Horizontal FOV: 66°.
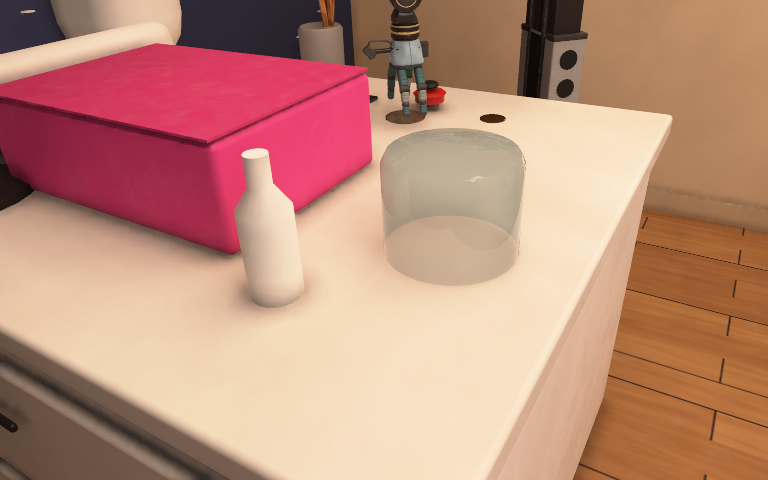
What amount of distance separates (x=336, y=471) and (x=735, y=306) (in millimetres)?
1964

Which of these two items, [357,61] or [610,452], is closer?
[610,452]

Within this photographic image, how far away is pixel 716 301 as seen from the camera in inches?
80.85

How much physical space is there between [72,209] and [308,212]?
0.403m

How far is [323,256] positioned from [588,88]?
2.114 meters

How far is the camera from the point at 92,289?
2.545 feet

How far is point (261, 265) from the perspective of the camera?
694 millimetres

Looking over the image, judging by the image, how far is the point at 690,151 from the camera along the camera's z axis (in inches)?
97.20

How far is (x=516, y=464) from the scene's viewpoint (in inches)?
28.80

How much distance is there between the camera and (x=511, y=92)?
275.7 cm

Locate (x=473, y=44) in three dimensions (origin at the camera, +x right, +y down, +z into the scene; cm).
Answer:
(41.9, -91.5, 274.7)

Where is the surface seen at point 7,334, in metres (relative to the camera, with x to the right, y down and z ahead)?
(-0.455, 0.114, 0.710)

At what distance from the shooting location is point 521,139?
46.28 inches

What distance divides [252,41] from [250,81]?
145.6 centimetres

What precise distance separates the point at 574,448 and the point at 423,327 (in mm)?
817

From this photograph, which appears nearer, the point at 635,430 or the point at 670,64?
the point at 635,430

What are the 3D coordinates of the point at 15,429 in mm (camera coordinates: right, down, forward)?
(-510, 262, 813)

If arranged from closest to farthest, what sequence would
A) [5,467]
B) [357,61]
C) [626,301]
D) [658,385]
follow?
[5,467] → [658,385] → [626,301] → [357,61]

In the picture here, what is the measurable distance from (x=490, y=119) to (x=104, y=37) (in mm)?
825

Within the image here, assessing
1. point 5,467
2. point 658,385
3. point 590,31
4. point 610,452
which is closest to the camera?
point 5,467

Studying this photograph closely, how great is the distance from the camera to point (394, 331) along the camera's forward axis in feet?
2.222

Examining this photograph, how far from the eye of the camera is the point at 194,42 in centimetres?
206.0
